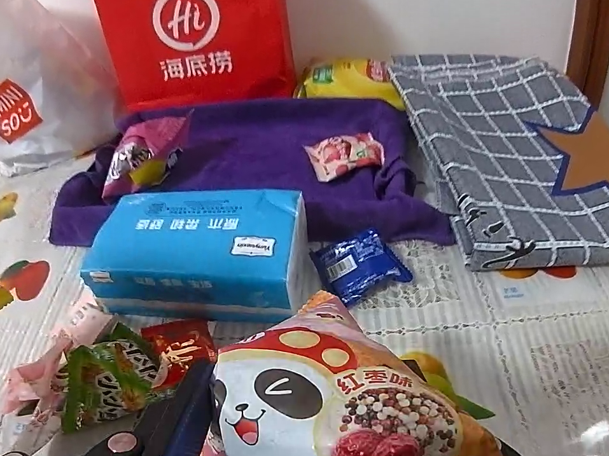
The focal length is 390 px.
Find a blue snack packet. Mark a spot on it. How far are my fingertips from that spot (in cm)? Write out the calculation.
Where the fingertips would meet: at (307, 375), depth ~ 12.9 cm
Blue snack packet: at (357, 264), depth ~ 28.0 cm
Ahead = object depth - fingertip depth = 28.0 - 12.9 = 15.1 cm
Right of the fingertips ~ 3.7 cm
Down from the fingertips ~ -3.9 cm
Total distance = sqrt(ahead**2 + right**2 + down**2) = sqrt(15.1**2 + 3.7**2 + (-3.9)**2) = 16.0 cm
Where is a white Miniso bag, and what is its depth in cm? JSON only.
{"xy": [4, 89], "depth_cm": 36.6}
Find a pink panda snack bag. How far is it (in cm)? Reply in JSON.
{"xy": [348, 427], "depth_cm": 7.1}
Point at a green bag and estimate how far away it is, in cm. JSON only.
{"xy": [109, 382], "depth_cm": 20.3}
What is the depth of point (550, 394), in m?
0.21
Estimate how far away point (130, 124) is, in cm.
44.6
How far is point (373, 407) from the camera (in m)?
0.07
